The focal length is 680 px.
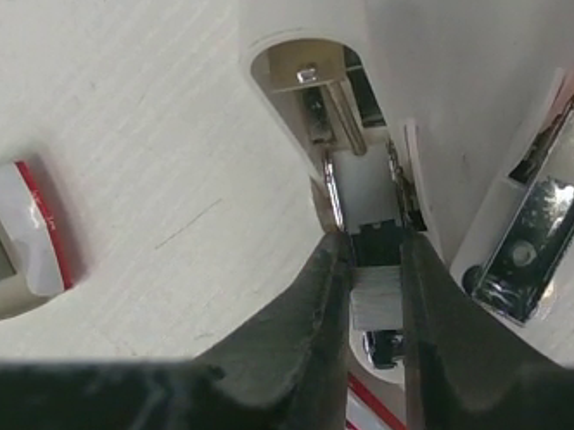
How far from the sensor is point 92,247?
195 mm

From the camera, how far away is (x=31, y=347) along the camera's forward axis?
0.670 feet

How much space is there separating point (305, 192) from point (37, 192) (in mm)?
71

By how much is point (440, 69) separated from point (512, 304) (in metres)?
0.06

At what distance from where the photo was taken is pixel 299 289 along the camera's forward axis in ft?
0.36

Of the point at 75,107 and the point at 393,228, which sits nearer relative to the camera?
the point at 393,228

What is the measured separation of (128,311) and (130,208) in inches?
1.13

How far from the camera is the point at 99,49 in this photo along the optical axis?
0.613 ft

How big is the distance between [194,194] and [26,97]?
54 mm

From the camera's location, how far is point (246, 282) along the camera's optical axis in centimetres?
18.6

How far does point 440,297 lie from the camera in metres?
0.10

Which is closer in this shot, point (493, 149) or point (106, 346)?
point (493, 149)

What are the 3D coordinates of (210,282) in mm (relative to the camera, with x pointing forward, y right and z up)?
(188, -20, -18)

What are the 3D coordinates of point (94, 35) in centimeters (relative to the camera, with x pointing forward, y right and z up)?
(18.7, -5.1, 4.9)

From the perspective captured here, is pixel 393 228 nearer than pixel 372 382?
Yes

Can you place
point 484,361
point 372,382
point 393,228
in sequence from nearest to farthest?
point 484,361, point 393,228, point 372,382

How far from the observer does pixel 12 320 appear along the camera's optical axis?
204 mm

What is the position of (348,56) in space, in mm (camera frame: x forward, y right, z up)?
(109, 10, 26)

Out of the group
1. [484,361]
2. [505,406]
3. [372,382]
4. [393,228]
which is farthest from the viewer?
[372,382]

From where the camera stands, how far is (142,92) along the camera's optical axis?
18.6 centimetres

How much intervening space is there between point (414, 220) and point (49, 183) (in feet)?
0.34

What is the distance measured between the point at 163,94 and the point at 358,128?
71 mm

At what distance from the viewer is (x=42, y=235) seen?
0.614 ft
